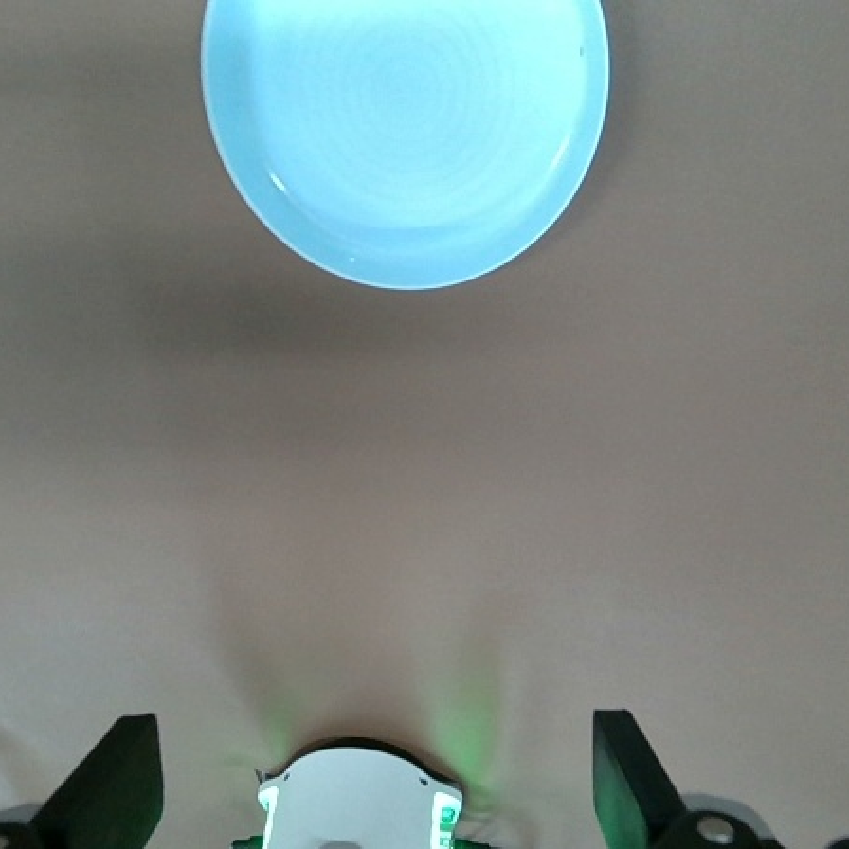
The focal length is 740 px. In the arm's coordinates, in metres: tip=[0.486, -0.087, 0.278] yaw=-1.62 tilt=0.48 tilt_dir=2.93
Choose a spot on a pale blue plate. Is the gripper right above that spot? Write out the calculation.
Pale blue plate: pixel (410, 141)
Where the gripper would land: (441, 290)
Error right in the image: about -0.016 m
Error up in the image: about 0.069 m
Image right, in the arm's axes = (cos(yaw), sin(yaw)) = (cos(-1.62), sin(-1.62)) = (-0.049, -0.999)
Image up, in the arm's axes = (-sin(yaw), cos(yaw)) = (0.999, -0.049)
Move = error right * image right + error up * image up = -0.016 * (-0.049, -0.999) + 0.069 * (0.999, -0.049) = (0.070, 0.013) m
Goal = tip + move = (0.486, -0.087) + (0.070, 0.013) = (0.556, -0.074) m
Length of the move = sqrt(0.070^2 + 0.013^2) = 0.071 m
Lined up (within 0.02 m)? 0.071 >= 0.02, so no
